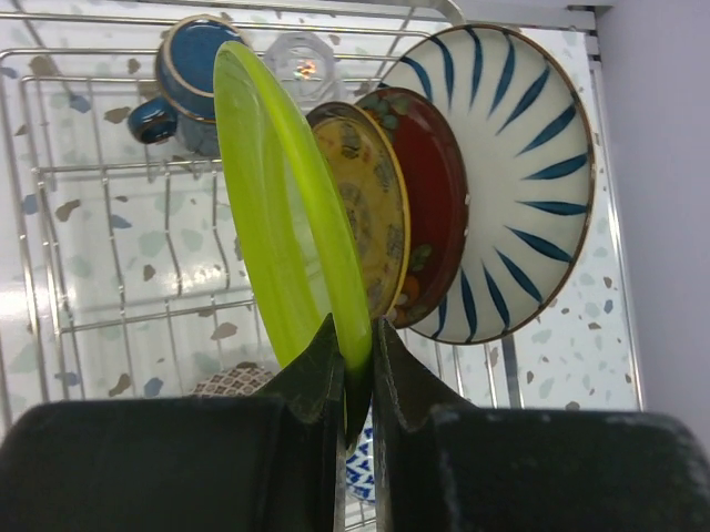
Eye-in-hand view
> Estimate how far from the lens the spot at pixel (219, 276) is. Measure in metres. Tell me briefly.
0.346 metres or so.
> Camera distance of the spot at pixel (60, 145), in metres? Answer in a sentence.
It's about 0.314 metres away.
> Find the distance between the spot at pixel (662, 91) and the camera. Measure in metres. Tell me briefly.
0.469 metres from the camera.
